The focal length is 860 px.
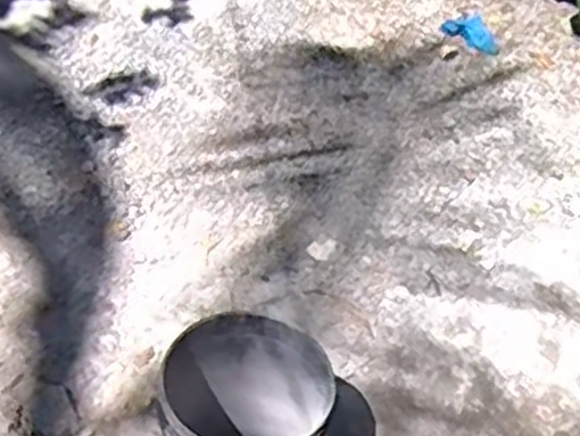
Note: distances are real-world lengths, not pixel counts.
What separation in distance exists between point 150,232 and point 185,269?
158mm

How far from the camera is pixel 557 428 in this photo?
6.241 ft

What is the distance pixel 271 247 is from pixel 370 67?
3.092 ft

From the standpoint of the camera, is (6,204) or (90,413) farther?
(6,204)

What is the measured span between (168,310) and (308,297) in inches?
13.99

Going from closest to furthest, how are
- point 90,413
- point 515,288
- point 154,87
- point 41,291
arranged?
point 90,413 < point 41,291 < point 515,288 < point 154,87

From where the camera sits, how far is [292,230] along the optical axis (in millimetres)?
2302

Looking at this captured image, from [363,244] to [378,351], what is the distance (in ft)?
1.177

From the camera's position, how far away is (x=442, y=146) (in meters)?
2.651

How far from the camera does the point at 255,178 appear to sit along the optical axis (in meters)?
2.459

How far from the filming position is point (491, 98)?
2.880 metres

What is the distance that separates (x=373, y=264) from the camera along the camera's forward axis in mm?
2257

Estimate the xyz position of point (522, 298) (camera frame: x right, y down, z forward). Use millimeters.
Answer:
(599, 208, 2208)

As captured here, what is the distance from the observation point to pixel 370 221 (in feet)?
7.787

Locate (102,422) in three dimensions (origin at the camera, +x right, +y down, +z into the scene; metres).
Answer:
(-0.396, 0.433, 1.804)

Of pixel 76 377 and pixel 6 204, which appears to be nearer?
pixel 76 377

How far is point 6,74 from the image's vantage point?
8.645ft

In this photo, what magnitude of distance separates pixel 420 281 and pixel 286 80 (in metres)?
0.921

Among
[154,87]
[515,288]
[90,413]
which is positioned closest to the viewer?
[90,413]

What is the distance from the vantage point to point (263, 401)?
165.2 centimetres

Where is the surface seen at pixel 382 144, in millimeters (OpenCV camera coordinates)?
(281, -222, 2632)

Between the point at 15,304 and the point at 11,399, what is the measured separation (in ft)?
0.894

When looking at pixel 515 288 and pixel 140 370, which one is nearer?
pixel 140 370
